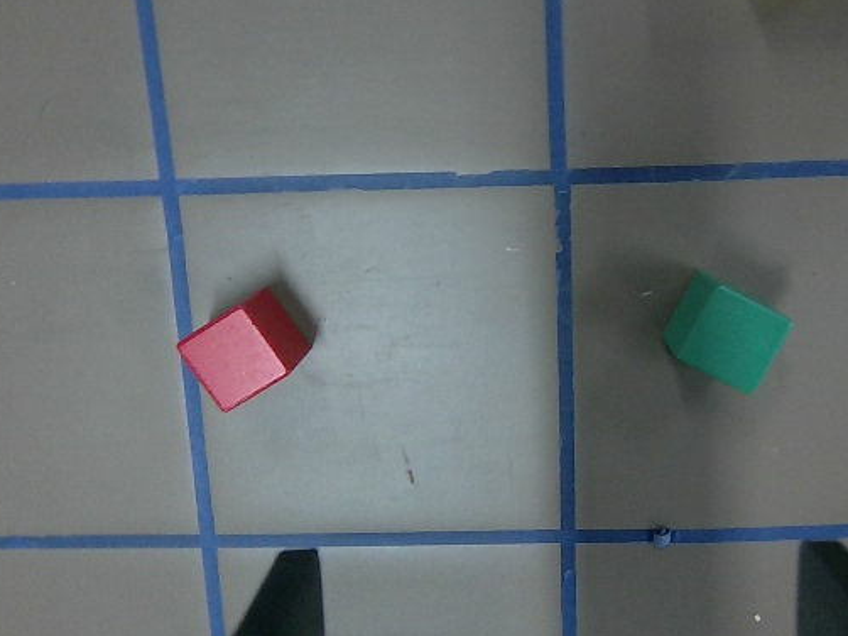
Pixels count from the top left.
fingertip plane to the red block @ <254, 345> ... 28.3 cm
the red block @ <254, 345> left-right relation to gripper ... left
